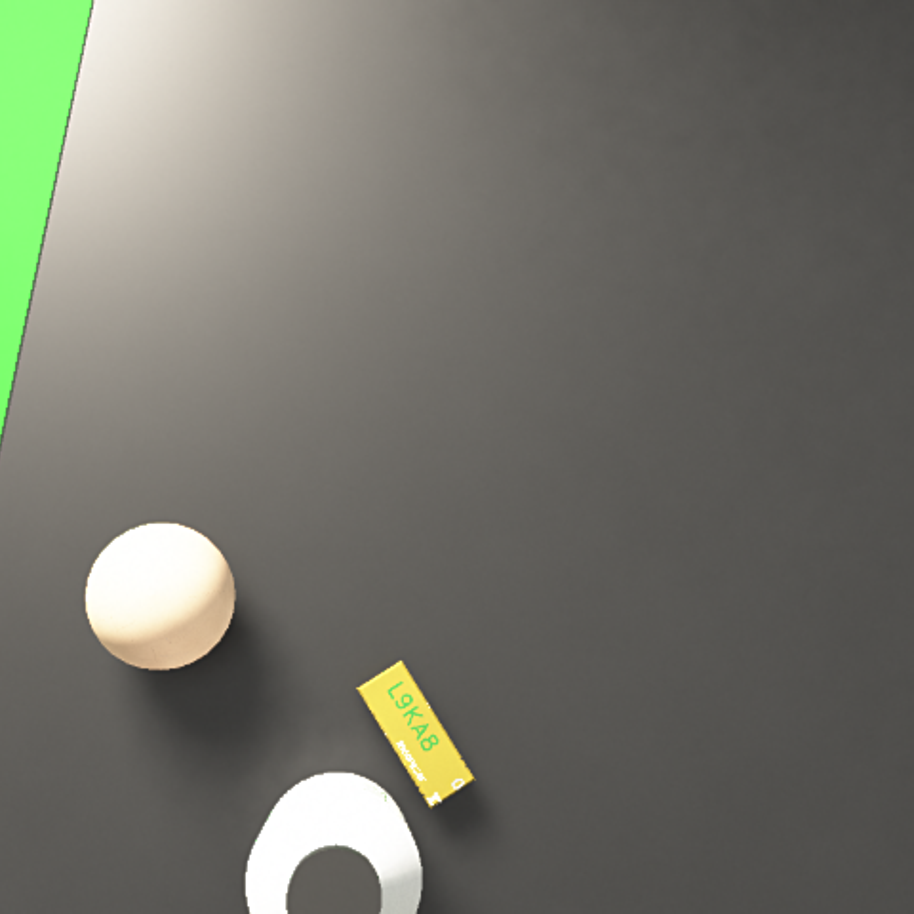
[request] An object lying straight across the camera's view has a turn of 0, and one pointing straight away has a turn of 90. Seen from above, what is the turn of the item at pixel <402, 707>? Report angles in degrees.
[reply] 58 degrees
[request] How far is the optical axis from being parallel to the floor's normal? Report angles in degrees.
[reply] 11 degrees
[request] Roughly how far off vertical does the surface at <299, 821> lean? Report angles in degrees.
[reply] 35 degrees
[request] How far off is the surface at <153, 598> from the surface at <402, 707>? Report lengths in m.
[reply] 0.110m
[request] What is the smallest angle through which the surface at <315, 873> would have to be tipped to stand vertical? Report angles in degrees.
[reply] 90 degrees
